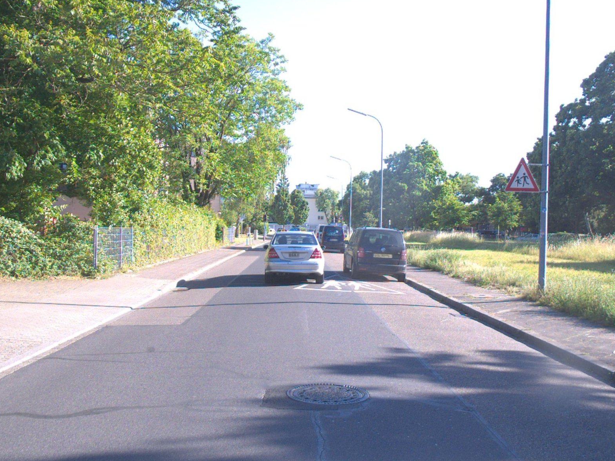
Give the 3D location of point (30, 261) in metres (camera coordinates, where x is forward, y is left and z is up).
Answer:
(16.39, 7.20, -0.76)

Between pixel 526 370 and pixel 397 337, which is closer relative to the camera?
pixel 526 370

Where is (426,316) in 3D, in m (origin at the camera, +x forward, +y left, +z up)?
(12.05, -2.25, -1.55)

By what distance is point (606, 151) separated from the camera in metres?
58.3

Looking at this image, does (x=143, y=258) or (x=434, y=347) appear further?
(x=143, y=258)

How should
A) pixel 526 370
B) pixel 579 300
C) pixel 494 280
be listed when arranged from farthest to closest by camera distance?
pixel 494 280 → pixel 579 300 → pixel 526 370

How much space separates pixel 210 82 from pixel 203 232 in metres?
20.1

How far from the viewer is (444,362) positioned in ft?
25.6

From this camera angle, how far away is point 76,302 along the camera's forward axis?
1320cm

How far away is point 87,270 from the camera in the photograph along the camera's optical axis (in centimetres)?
1723

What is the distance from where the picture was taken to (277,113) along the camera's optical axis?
132ft

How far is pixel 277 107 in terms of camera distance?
39314mm

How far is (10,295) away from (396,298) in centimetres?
861

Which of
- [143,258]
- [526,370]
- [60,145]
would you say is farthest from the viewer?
[143,258]

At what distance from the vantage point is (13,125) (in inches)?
587

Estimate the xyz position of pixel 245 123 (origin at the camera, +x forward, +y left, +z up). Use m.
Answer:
(40.91, 4.00, 6.59)

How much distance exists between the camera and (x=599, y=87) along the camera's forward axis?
50.0 metres

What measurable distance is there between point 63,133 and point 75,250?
340cm

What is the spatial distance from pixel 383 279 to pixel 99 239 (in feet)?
29.5

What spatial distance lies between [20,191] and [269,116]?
25080mm

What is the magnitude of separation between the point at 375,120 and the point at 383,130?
809 mm

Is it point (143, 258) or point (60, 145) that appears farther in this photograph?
point (143, 258)

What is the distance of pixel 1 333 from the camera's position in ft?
30.4
